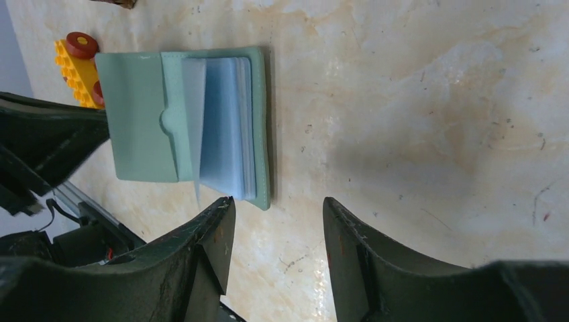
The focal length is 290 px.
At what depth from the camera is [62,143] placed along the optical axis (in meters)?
0.227

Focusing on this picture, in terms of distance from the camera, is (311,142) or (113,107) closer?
(311,142)

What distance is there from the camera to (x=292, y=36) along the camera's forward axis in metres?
0.157

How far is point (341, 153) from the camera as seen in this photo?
158 mm

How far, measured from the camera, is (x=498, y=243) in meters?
0.121

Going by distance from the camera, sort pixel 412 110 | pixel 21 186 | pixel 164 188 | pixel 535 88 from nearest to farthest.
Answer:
pixel 535 88 < pixel 412 110 < pixel 21 186 < pixel 164 188

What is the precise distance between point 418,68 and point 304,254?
13.4 centimetres

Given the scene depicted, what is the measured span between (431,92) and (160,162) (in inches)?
7.80

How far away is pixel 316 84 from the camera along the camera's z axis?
0.512ft

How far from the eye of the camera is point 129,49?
272 mm

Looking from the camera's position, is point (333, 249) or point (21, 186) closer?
point (333, 249)

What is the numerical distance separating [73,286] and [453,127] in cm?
13.2

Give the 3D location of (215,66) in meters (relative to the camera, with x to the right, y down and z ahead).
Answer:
(-0.042, -0.058, 0.175)

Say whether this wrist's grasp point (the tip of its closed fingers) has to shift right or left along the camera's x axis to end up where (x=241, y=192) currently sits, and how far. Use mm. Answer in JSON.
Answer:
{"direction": "left", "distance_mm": 24}

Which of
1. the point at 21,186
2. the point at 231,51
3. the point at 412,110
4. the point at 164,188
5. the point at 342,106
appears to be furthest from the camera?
the point at 164,188

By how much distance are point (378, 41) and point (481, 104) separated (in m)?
0.050

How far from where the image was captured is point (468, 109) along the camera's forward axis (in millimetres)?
115

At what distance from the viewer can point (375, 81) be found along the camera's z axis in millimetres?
136

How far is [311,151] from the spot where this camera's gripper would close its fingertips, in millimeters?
39

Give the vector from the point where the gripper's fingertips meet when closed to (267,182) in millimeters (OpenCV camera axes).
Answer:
(-7, -8, 43)

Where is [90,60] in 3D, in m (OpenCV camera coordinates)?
(-0.212, -0.112, 0.313)

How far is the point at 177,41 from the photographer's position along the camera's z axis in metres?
0.222

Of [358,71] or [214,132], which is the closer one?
[358,71]

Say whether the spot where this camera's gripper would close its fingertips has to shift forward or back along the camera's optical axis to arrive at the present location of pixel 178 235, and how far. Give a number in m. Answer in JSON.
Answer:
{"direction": "back", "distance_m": 0.056}

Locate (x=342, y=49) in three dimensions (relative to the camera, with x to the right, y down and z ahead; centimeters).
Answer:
(2.8, -5.5, 14.1)

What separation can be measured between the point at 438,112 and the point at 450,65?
19 mm

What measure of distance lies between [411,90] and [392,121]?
1.6cm
